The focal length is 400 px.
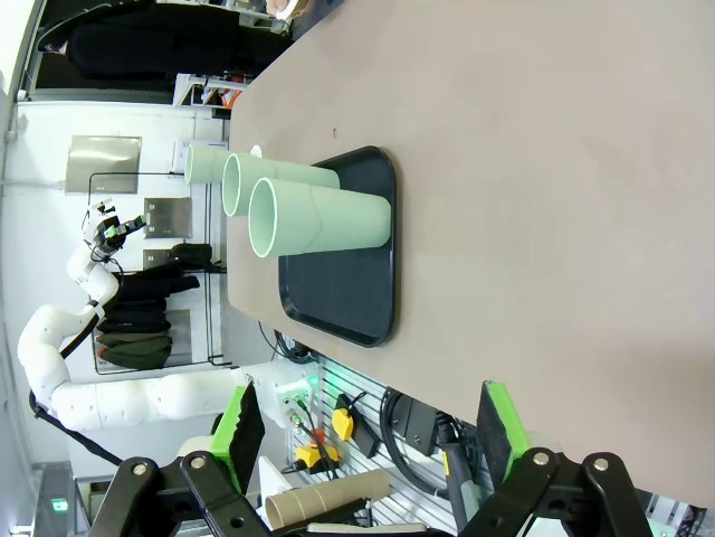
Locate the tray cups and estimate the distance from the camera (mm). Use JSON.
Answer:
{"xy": [318, 220], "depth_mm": 425}

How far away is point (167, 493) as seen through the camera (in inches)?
3.44

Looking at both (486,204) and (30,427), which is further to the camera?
(30,427)

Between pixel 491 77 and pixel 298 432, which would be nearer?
pixel 491 77

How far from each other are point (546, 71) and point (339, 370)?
0.751 m

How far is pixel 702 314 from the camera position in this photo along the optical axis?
0.213 m

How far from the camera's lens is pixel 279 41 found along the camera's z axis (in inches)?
87.53

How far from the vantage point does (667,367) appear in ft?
0.770

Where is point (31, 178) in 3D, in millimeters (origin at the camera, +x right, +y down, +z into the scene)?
(-3197, -1003, 2923)

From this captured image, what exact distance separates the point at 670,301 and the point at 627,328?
0.139 ft

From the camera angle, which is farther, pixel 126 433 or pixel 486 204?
pixel 126 433

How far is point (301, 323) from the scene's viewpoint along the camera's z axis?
0.722m

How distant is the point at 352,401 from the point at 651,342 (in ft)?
2.209

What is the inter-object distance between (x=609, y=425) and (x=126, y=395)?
2.961 ft

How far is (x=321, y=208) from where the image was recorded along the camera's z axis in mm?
427

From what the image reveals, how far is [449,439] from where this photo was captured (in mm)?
593

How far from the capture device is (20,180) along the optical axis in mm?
2852

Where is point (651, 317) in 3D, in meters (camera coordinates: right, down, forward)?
(0.218, 0.027, 0.247)
